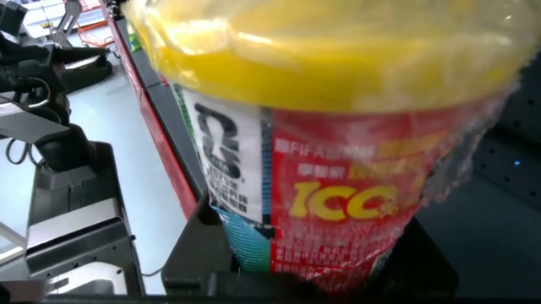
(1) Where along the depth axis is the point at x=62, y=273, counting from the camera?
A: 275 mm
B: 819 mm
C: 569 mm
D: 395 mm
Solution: D
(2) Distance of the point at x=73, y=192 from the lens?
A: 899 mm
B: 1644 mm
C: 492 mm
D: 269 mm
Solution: C
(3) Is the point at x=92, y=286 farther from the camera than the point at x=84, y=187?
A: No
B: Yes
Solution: A
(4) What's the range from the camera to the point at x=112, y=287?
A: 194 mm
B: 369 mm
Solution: B
